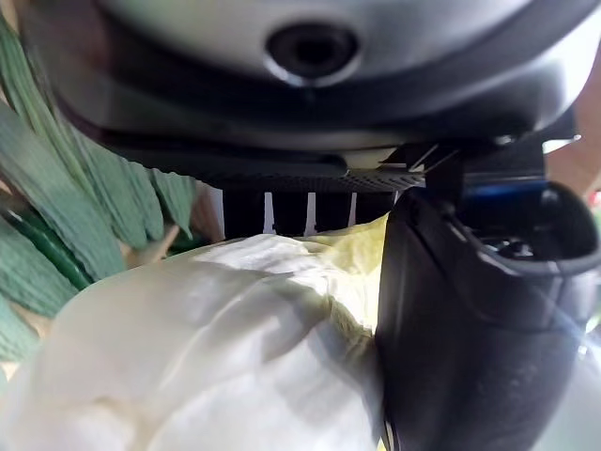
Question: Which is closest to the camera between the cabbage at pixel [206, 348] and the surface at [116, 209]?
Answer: the cabbage at pixel [206, 348]

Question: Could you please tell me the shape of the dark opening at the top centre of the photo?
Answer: It is round, roughly a slightly flattened circle.

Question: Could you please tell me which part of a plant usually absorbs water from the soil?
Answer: The roots

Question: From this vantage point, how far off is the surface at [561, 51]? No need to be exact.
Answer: 35mm

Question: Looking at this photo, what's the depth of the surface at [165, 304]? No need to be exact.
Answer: 79mm

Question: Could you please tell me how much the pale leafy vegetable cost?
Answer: I'm sorry, but the price of the vegetable can't be told from this photo.

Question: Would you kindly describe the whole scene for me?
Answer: This is a close-up view from a gripper, with silver and black mechanical parts filling the top and right of the photo. Below them is a pale, leafy vegetable that looks like a cabbage, with a yellowish area near the black fingers. Long green vegetables lie on the left.

